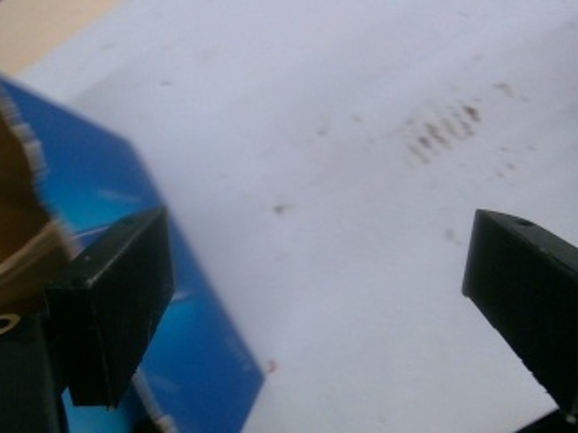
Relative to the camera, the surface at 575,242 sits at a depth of 320 millimetres.
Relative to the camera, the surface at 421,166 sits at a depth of 332 millimetres.
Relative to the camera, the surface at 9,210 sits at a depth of 303 millimetres.
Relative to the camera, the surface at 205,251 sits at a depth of 347 millimetres.
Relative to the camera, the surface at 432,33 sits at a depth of 335 millimetres.
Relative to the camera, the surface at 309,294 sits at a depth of 338 millimetres.
